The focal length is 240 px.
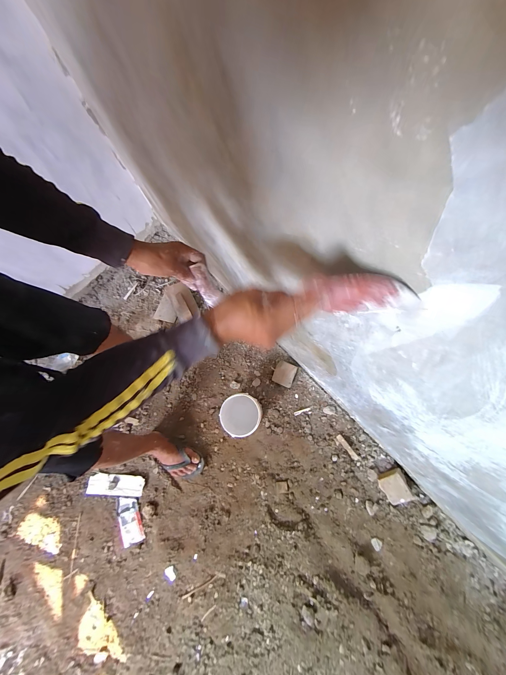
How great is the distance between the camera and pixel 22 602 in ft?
2.936

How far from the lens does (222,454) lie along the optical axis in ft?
3.287

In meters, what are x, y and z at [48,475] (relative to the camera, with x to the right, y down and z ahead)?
(-0.870, 0.588, 1.023)

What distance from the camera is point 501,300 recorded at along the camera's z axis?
203 mm

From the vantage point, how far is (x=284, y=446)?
39.04 inches

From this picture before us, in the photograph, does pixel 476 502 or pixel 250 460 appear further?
pixel 250 460

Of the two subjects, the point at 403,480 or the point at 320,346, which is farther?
the point at 403,480

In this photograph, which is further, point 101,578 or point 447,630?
point 101,578

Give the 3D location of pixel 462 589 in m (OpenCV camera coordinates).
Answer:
(0.706, 0.848, 0.809)

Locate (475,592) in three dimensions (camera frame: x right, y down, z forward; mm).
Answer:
(743, 848, 800)

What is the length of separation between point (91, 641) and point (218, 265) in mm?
1427

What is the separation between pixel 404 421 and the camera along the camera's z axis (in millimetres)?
545

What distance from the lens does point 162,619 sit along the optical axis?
867 mm

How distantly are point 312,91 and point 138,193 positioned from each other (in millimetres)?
1112

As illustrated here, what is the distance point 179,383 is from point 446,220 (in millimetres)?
1070

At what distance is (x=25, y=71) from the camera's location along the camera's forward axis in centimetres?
62.8

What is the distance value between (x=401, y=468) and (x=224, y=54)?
1.169 meters

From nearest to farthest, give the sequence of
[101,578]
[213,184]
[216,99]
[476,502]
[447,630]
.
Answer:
[216,99] < [213,184] < [476,502] < [447,630] < [101,578]

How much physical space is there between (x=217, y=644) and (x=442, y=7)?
143.3 centimetres

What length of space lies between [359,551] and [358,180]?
1.155 meters

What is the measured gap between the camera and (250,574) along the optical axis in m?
0.873

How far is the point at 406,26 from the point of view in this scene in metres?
0.137

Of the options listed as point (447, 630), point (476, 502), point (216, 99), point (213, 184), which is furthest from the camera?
point (447, 630)
